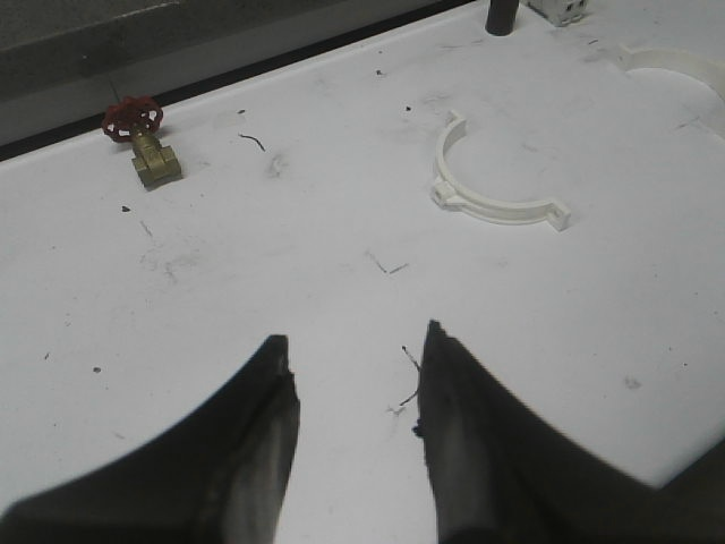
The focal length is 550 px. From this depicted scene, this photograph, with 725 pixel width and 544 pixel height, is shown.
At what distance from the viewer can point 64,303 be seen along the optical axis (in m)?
0.40

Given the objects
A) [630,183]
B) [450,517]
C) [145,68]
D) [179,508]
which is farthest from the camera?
[145,68]

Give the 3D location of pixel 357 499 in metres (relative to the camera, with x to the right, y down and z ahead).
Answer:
(-0.003, 0.144, 0.318)

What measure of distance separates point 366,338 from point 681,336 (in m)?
0.21

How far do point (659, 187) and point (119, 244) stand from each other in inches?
17.33

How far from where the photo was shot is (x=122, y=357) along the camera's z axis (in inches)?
14.82

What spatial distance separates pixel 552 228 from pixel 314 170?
0.20m

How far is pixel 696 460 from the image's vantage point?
32.7 centimetres

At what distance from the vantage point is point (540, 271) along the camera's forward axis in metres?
0.41

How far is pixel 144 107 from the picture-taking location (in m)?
0.48

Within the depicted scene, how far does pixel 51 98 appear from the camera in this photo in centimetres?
48.8

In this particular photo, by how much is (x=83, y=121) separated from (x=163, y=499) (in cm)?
54.0

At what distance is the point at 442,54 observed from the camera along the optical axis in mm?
592

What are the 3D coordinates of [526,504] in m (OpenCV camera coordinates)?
(0.019, 0.031, 0.067)

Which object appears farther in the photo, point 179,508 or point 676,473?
point 676,473

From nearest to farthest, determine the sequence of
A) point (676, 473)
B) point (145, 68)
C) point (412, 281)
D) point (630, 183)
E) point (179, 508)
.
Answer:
point (179, 508)
point (676, 473)
point (412, 281)
point (630, 183)
point (145, 68)

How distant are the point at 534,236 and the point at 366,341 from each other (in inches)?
6.29

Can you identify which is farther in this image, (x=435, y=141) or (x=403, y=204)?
(x=435, y=141)

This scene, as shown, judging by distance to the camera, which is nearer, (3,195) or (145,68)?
(3,195)

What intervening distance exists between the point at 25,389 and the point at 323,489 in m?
0.21

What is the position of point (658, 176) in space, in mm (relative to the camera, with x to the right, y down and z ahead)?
(250, -60, 474)

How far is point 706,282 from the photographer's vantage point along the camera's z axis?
40.5 cm

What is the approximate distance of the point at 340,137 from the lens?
1.679ft
